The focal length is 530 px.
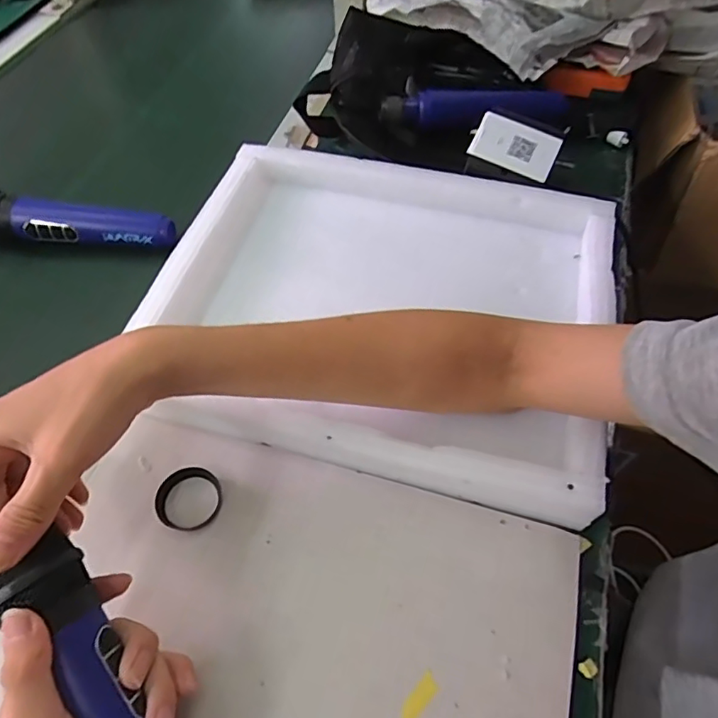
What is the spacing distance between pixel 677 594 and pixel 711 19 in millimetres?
686

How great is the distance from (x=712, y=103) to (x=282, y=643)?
38.47 inches

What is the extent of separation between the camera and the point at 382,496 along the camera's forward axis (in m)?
0.377

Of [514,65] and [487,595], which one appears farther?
[514,65]

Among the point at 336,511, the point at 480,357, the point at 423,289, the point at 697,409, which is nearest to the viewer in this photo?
the point at 697,409

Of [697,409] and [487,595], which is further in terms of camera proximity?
[487,595]

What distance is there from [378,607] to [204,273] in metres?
0.292

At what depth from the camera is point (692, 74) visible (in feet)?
2.184

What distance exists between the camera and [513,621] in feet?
1.092

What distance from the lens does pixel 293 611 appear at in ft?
1.109

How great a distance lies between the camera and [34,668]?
0.800ft

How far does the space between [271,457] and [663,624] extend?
333 millimetres

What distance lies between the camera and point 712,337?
28.2cm

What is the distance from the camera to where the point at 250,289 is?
46.1cm

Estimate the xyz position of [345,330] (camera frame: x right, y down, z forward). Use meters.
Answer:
(-0.008, -0.018, 0.329)

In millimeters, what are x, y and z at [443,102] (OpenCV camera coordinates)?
(87, -262, 545)

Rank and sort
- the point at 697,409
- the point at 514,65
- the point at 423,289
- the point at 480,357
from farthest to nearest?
the point at 514,65, the point at 423,289, the point at 480,357, the point at 697,409

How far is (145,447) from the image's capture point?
0.396 metres

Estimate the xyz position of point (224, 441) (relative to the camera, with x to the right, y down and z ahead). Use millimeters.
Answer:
(-100, 62, 395)

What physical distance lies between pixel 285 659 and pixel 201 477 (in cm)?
13.2

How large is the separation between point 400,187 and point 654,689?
44.7cm

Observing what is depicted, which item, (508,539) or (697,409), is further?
(508,539)

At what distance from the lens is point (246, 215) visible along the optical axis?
47.9cm
